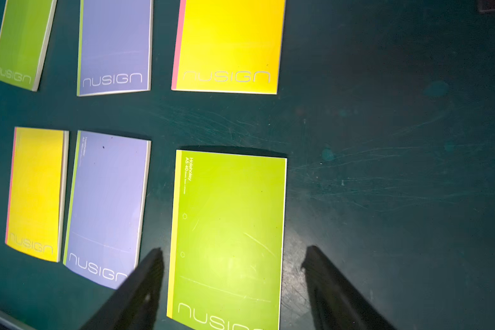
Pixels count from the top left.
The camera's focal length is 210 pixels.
Prompt: What's the left-right separation from the fingertips to the yellow notebook near (232, 23) (mm)?
Response: 2 millimeters to the right

Prompt: I'd like to know the vertical offset, gripper frame, from my fingers' line to the yellow notebook near (232, 23). Use mm.
Response: 98 millimeters up

Prompt: Looking at this frame, how far are the fingertips from the green notebook near (229, 244) (mm)?
Response: 188 millimeters

Prompt: What distance separates the yellow notebook near (232, 23) from the camera (mm)?
Response: 280 millimeters

